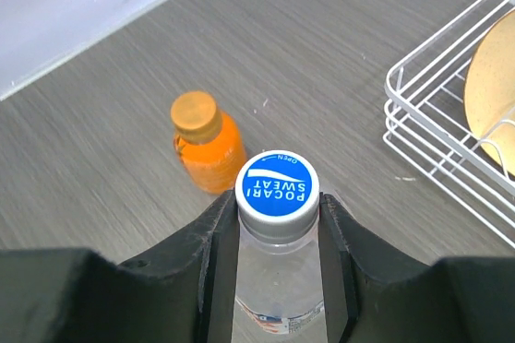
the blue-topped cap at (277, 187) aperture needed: 2.7 cm
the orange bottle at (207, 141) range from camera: 30.6 cm
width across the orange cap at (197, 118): 3.8 cm
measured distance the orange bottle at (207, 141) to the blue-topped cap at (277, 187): 19.6 cm
